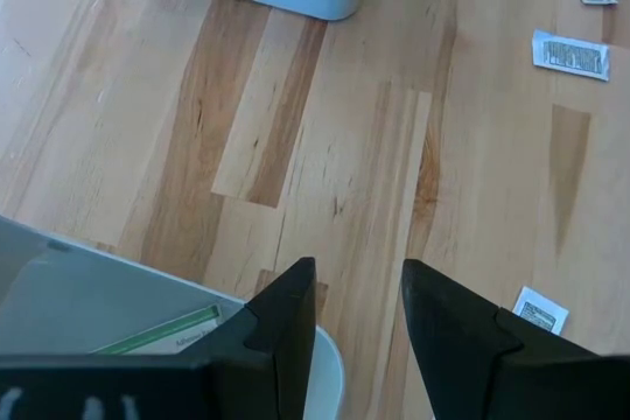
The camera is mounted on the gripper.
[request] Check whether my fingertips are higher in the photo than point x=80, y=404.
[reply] Yes.
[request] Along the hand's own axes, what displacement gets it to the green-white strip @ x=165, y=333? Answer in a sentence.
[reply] The TCP reaches the green-white strip @ x=165, y=333 after a tool-frame translation of 10.7 cm to the left, 8.4 cm down and 8.5 cm forward.
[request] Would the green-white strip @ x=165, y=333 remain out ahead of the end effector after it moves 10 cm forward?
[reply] no
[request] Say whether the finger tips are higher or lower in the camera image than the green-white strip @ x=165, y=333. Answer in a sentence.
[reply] The finger tips are higher in the camera image.
